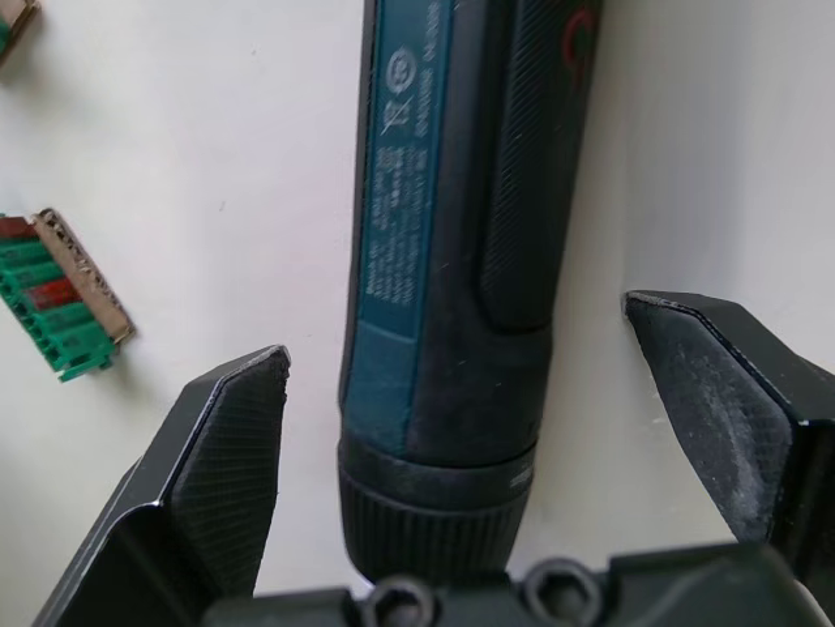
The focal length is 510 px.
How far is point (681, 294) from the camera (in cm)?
8.8
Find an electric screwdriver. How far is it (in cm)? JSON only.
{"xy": [474, 88], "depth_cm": 7.3}
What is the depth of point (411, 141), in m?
0.078
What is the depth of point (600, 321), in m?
0.104
